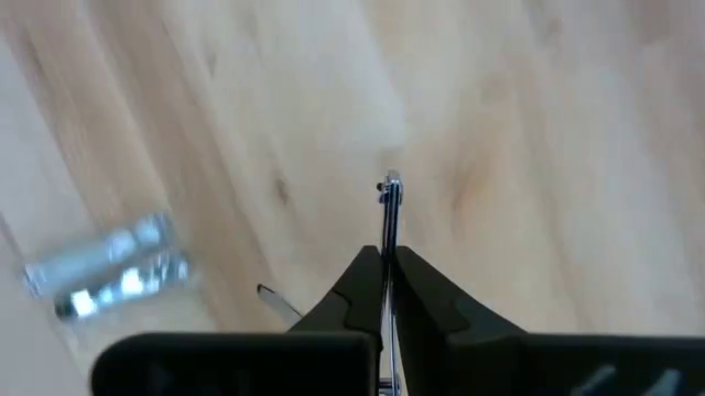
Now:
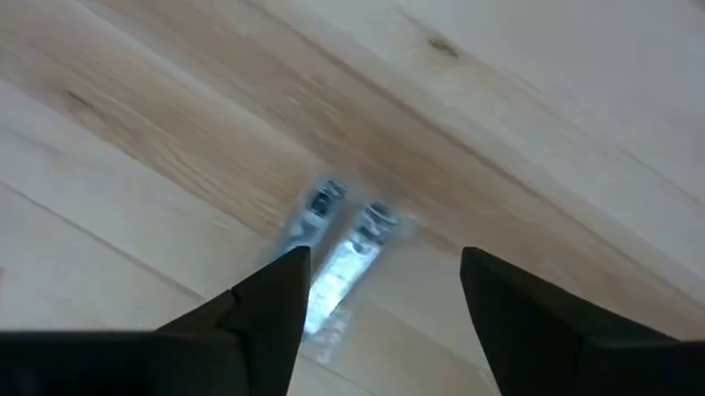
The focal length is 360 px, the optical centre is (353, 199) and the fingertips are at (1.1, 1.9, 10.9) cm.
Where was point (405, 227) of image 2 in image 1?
[191, 281]
